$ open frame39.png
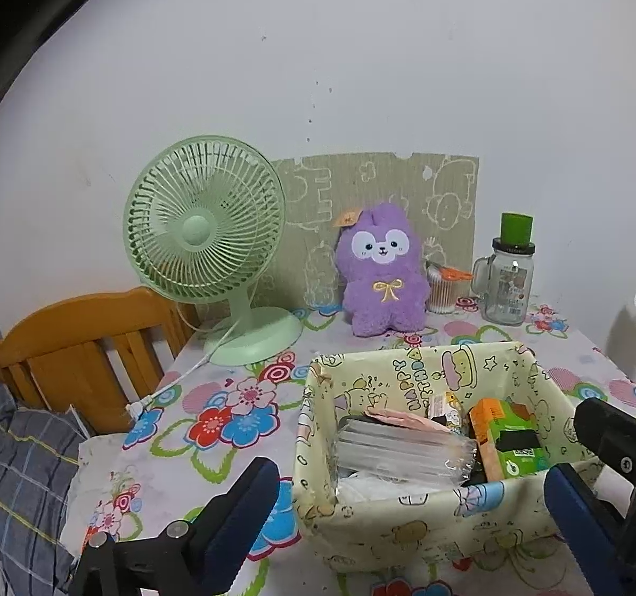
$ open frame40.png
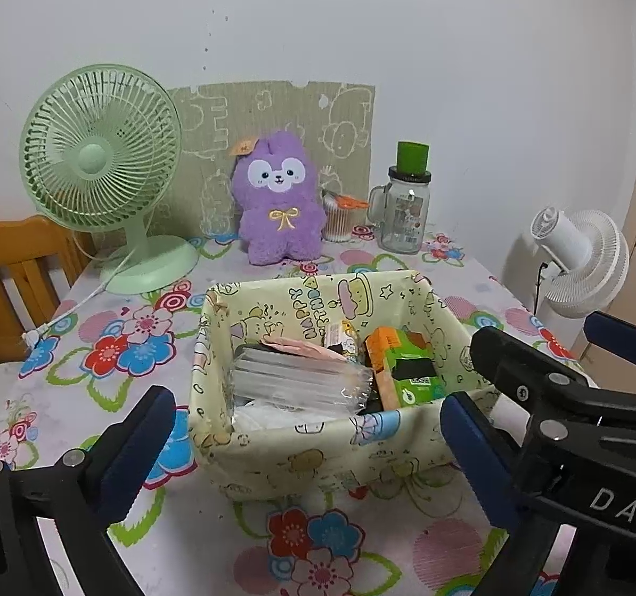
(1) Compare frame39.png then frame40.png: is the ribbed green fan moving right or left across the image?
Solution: Left
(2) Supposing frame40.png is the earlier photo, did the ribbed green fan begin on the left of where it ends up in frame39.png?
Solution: Yes
